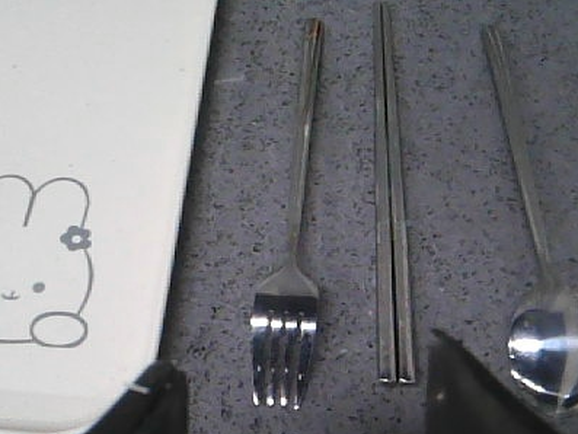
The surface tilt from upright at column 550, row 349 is 84°.
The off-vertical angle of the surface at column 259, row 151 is 90°.
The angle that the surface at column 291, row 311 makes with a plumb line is 84°.
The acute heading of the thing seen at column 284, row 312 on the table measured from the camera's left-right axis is 88°.
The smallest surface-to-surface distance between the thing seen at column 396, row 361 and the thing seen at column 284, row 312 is 2.4 cm.
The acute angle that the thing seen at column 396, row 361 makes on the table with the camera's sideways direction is 88°.
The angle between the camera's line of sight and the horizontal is 62°.
